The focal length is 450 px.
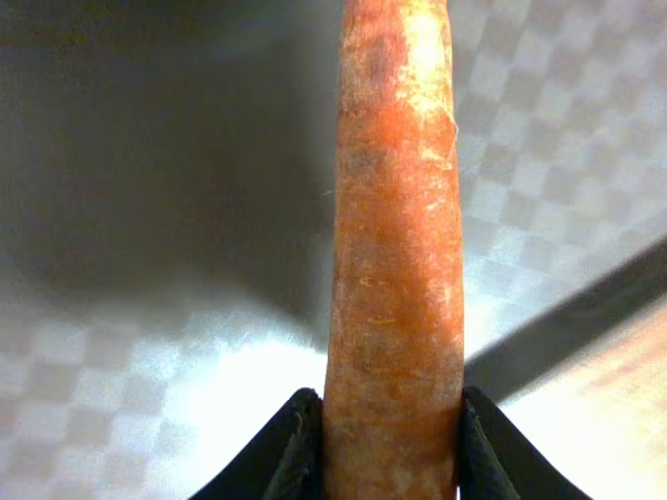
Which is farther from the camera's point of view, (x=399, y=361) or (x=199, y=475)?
(x=199, y=475)

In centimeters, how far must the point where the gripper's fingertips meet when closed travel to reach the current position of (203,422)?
7.3

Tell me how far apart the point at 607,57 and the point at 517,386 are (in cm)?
11.5

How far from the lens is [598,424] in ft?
0.554

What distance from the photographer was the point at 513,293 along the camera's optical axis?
151mm

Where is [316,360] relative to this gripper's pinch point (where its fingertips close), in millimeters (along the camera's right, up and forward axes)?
(-14, -2, 51)

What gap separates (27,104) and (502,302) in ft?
0.493

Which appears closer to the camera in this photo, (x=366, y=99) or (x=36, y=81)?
(x=366, y=99)

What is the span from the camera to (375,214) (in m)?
0.074

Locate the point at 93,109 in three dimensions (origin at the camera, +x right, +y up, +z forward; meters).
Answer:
(-0.063, 0.037, 0.126)

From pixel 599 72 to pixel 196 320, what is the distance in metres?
0.152

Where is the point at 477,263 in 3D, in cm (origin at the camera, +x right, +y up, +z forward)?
(4.8, -0.4, 14.7)

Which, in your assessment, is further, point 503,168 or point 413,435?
point 503,168

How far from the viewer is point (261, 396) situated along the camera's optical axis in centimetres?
14.6

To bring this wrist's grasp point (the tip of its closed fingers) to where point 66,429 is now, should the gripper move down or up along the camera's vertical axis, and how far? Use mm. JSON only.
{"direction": "down", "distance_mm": 19}

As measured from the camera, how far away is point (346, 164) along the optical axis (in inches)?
3.08

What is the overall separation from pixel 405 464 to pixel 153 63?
117 millimetres

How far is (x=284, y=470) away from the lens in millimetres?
65

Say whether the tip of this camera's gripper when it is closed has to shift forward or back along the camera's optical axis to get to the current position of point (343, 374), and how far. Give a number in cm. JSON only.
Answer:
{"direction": "back", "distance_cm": 1.8}

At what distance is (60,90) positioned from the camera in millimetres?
125

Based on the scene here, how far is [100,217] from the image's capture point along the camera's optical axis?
0.131 meters

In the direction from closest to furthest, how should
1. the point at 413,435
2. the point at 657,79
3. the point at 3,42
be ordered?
1. the point at 413,435
2. the point at 3,42
3. the point at 657,79

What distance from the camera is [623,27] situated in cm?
14.0

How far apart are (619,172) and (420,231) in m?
0.117

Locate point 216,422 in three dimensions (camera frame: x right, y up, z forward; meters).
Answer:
(-0.036, -0.054, 0.145)

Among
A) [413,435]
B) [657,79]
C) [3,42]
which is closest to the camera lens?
[413,435]

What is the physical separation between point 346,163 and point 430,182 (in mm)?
15
